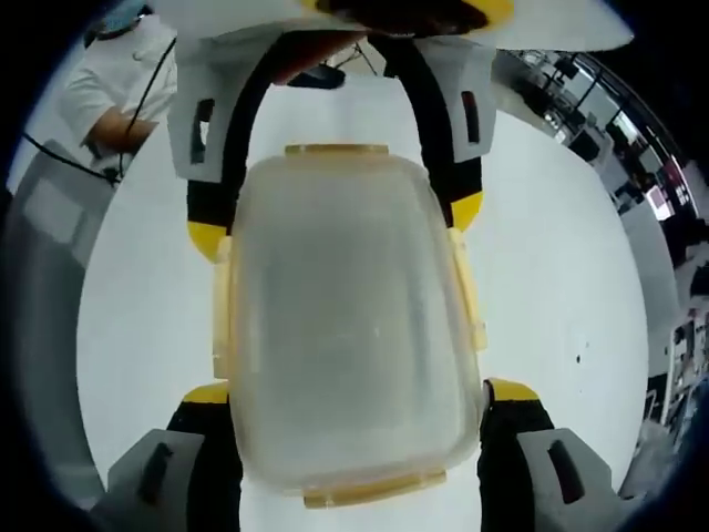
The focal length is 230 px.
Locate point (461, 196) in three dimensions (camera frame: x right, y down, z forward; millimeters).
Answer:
(50, -37, 103)

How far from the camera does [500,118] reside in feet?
1.117

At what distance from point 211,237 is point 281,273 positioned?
0.161ft

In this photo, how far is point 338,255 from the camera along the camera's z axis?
0.145 metres

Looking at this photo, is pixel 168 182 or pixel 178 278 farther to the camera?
pixel 168 182

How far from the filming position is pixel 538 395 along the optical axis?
159 mm

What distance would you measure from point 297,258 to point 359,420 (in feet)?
0.333

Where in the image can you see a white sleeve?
[111, 89]

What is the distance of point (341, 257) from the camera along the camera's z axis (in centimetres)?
14.4

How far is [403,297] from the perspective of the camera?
139 mm

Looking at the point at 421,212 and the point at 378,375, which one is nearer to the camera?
the point at 378,375

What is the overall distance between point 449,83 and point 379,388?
14.6 centimetres

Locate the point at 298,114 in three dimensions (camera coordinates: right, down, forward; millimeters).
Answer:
(-75, -199, 239)

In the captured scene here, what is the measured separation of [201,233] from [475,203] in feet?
0.455

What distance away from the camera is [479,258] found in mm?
197

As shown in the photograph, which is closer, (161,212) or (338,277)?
(338,277)

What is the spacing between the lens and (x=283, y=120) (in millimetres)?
232

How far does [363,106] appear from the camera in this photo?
26.2 cm
